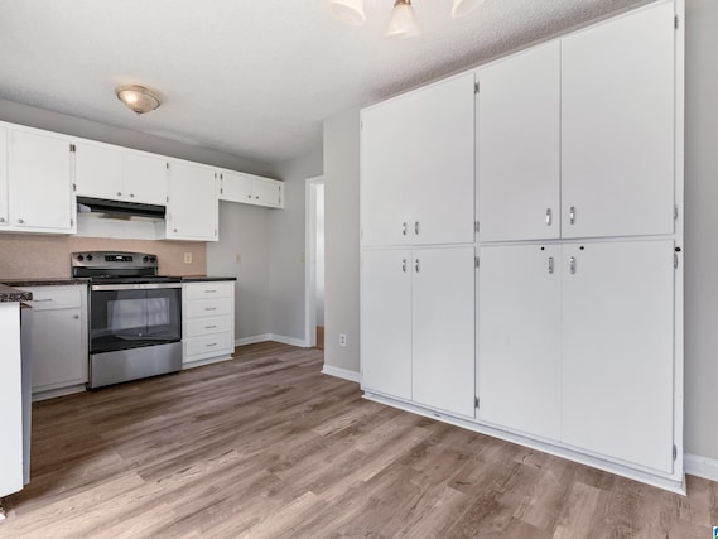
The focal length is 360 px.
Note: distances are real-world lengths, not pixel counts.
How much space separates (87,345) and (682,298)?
163 inches

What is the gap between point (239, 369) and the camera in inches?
147

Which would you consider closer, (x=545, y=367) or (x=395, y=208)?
(x=545, y=367)

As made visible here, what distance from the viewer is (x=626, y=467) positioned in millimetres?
1929

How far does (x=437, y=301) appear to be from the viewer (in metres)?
2.58

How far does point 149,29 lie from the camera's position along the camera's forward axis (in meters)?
2.18

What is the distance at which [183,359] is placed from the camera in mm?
3718

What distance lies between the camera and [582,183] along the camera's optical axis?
6.64ft

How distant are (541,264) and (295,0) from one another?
2041 mm

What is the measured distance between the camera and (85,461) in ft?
6.34

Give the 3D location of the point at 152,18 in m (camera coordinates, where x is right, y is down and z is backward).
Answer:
(-1.23, -1.49, -2.08)

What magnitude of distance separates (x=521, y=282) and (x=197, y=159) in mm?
4001

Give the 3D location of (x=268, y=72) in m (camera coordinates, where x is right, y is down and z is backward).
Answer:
(-0.70, -1.51, -2.72)

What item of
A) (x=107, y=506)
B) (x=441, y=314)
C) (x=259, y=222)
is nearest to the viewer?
(x=107, y=506)

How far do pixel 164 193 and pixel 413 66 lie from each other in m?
2.78

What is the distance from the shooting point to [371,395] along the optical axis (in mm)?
2985

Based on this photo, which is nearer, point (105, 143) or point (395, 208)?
point (395, 208)

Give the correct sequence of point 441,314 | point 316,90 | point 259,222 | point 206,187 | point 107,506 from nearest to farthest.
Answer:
point 107,506 → point 441,314 → point 316,90 → point 206,187 → point 259,222

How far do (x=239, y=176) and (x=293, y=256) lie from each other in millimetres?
1256

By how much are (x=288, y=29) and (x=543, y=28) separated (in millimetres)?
1602

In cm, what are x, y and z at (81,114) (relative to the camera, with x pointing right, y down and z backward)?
(-268, -149, -334)

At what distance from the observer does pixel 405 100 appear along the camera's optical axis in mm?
2725

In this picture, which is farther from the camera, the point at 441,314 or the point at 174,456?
the point at 441,314
